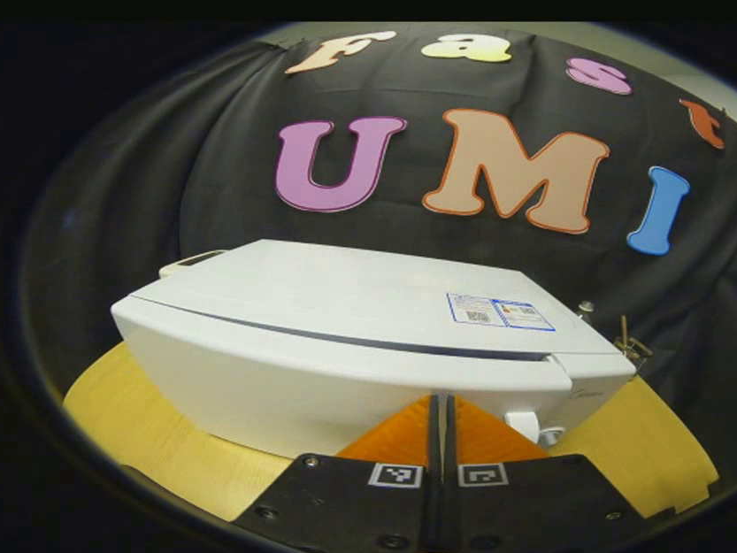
Taking depth into account, point (610, 442) and point (328, 281) are forty-eight centimetres apart.
The Euclidean distance from point (349, 257) to point (234, 418) measures twenty-two centimetres.
Measured from the camera, point (234, 418) is eighteen centimetres away.
Along the camera's viewing axis, point (610, 442) is twenty-four centimetres out.
Of point (351, 466) and point (328, 281), the shallower in depth is point (351, 466).
Point (349, 257) has a depth from the camera of thirty-two centimetres.
Relative to the camera, point (626, 470) sits at a depth of seventeen centimetres.
